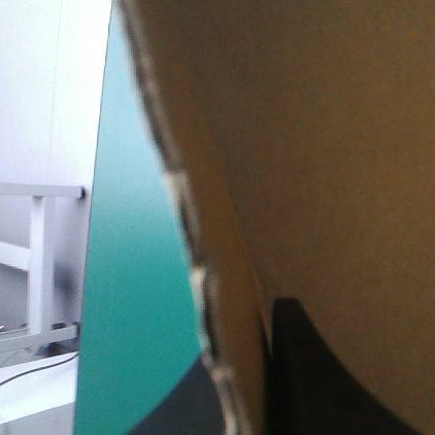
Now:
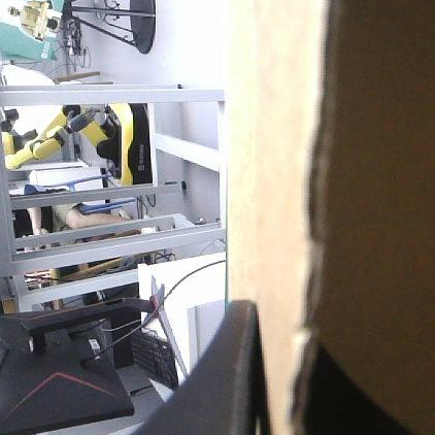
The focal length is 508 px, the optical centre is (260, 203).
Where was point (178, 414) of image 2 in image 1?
on the gripper
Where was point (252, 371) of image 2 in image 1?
on the gripper
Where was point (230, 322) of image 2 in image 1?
on the gripper
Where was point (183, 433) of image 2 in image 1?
on the gripper
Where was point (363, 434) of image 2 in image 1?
on the gripper
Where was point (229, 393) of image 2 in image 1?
on the gripper
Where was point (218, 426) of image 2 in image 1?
on the gripper
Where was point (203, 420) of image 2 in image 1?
on the gripper
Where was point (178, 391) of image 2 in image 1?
on the gripper
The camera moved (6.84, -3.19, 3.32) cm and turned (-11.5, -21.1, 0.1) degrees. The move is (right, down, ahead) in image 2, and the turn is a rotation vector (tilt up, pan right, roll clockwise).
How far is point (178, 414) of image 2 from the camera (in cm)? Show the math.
In image 1: it moves with the camera, so can't triangulate
Depth by eye ~ 7.3 cm
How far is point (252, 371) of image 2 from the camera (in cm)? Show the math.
In image 1: it moves with the camera, so can't triangulate
Depth by eye ~ 8.8 cm
